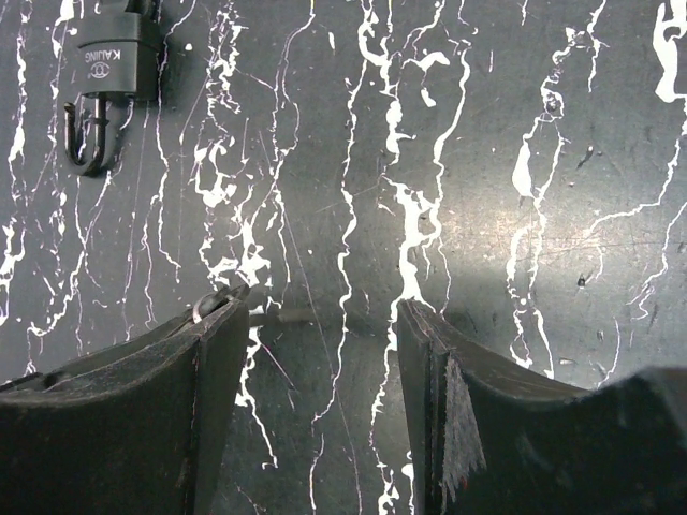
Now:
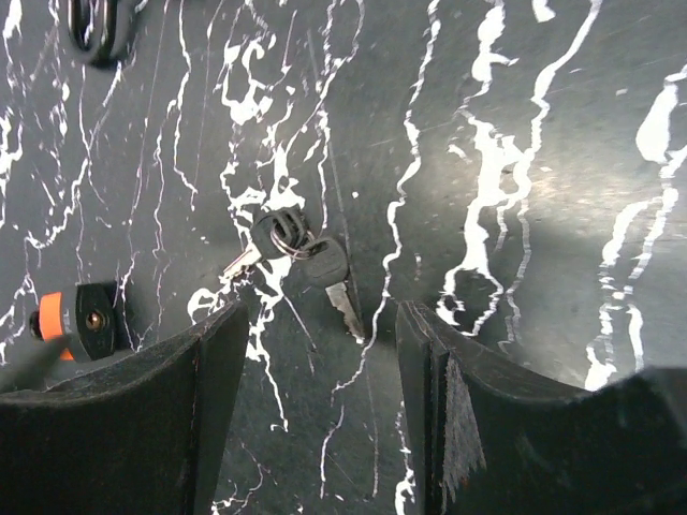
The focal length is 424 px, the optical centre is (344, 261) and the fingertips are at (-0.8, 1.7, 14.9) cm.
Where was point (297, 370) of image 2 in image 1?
[280, 408]
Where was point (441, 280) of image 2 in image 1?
[388, 311]
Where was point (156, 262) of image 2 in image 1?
[148, 331]
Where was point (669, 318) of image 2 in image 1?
[563, 313]
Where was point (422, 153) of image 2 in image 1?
[357, 212]
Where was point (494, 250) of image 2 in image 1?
[424, 280]
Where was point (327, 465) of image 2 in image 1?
[316, 492]
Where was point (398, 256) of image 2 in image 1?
[351, 297]
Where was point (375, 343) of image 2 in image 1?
[342, 373]
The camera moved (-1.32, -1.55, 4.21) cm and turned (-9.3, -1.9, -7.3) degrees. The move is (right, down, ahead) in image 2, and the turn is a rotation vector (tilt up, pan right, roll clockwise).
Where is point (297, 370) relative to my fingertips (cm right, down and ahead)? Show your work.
In image 1: (280, 408)
Lens distortion: small
Corrected for the turn = (280, 408) rotated by (9.3, 1.9, 7.3) degrees = (283, 326)
Parallax in y = 326 - 370 = -44 px
Pixels from centre = 326 - 261 = 65 px
Depth = (focal length * move down - pixels from centre * move ahead) / parallax = (424 * (-1.55) - 65 * 4.21) / (-44) = (-657.2 - 273.65) / (-44) = -930.85 / (-44) = 21.2 cm
Right of the camera = (x - centre x) * depth / focal length = (297 - 344) * 21.2 / 424 = -2.4 cm
Down from the camera = (y - centre y) * depth / focal length = (370 - 261) * 21.2 / 424 = 5.4 cm
From the fingertips = (right, down, depth) - fingertips = (-2.4, 5.4, 21.2) - (-0.8, 1.7, 14.9) = (-1.6, 3.7, 6.3) cm
Is that point where the fingertips would close? no
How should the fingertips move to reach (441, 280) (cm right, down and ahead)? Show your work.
In image 1: (388, 311)
Lens distortion: small
Corrected for the turn = (388, 311) rotated by (9.3, 1.9, 7.3) degrees = (400, 248)
Parallax in x = 400 - 441 = -41 px
Pixels from centre = 400 - 344 = 56 px
Depth = (focal length * move right - pixels from centre * move ahead) / parallax = (424 * (-1.32) - 56 * 4.21) / (-41) = (-559.68 - 235.76) / (-41) = -795.44 / (-41) = 19.4 cm
Right of the camera = (x - centre x) * depth / focal length = (441 - 344) * 19.4 / 424 = 4.4 cm
Down from the camera = (y - centre y) * depth / focal length = (280 - 261) * 19.4 / 424 = 0.9 cm
From the fingertips = (right, down, depth) - fingertips = (4.4, 0.9, 19.4) - (-0.8, 1.7, 14.9) = (5.2, -0.8, 4.5) cm
Is that point where the fingertips would close? no
